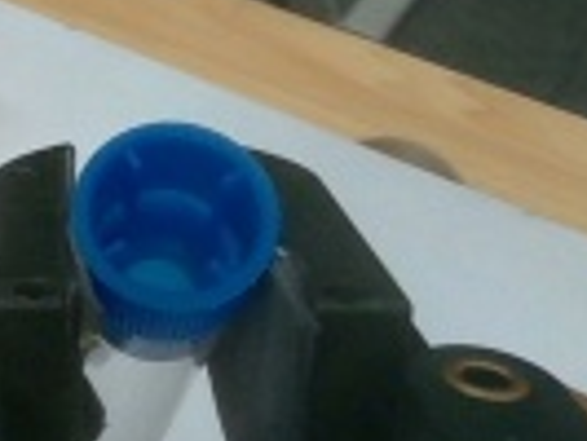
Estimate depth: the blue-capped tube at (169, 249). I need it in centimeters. 8.9 centimeters
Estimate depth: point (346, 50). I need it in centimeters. 47.3 centimeters
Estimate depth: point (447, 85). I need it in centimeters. 46.7 centimeters
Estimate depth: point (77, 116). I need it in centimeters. 37.4 centimeters
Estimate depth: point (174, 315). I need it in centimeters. 8.1 centimeters
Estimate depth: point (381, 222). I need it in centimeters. 36.9 centimeters
